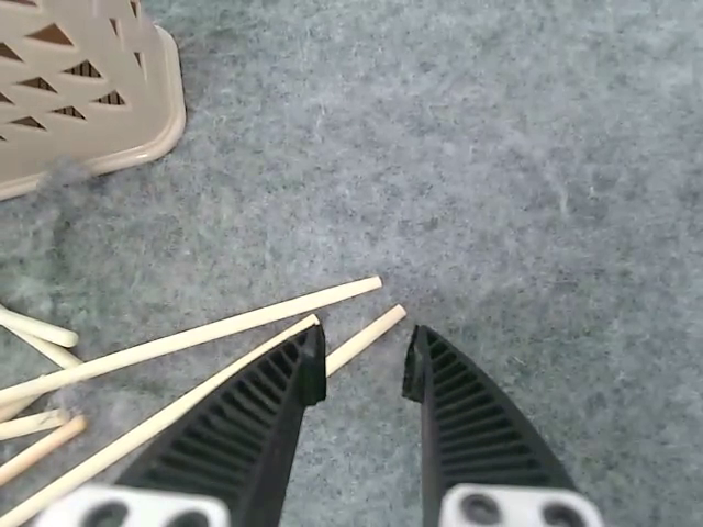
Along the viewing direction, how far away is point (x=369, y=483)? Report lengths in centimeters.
15.3

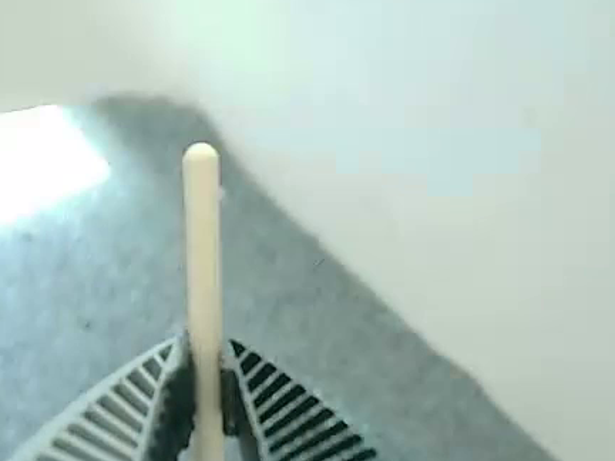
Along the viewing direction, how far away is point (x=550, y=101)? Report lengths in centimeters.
46.3

